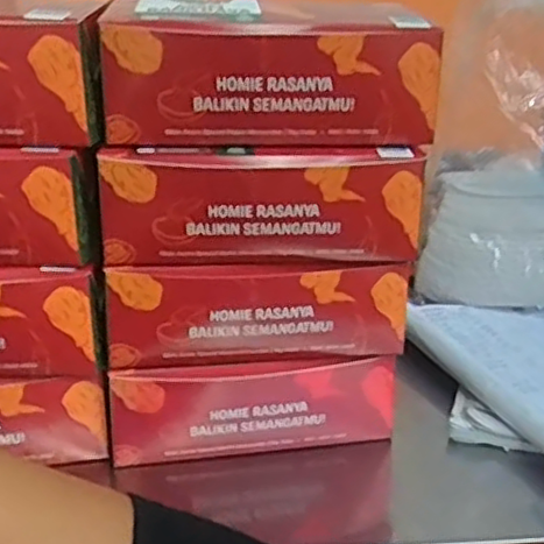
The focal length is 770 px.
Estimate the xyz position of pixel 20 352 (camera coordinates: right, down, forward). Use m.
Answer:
(-0.134, 0.043, 0.420)

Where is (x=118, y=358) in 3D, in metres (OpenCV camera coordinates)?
(-0.086, 0.048, 0.435)

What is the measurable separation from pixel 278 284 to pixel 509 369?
0.219 m

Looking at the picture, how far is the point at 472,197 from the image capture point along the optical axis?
668mm

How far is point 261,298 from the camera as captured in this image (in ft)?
1.374

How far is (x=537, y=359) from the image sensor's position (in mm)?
563

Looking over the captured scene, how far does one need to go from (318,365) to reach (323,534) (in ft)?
0.383

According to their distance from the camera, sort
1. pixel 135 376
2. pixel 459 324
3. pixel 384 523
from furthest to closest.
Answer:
1. pixel 459 324
2. pixel 384 523
3. pixel 135 376

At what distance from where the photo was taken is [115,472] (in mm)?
459

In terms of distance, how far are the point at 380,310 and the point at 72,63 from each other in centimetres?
21.0

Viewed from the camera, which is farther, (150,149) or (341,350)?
(341,350)

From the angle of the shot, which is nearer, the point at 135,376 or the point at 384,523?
the point at 135,376

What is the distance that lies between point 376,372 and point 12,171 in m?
0.232

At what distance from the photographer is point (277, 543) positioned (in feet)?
1.553

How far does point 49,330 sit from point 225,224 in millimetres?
110

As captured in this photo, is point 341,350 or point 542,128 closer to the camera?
point 341,350

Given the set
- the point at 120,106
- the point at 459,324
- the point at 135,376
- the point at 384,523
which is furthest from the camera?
the point at 459,324

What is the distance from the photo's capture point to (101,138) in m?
0.398

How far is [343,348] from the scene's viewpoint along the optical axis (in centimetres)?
45.0

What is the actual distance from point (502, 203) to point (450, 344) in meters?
0.155

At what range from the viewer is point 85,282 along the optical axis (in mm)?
414

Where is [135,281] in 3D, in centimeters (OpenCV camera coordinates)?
(-7.3, 0.5, 41.6)

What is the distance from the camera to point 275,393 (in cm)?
44.7
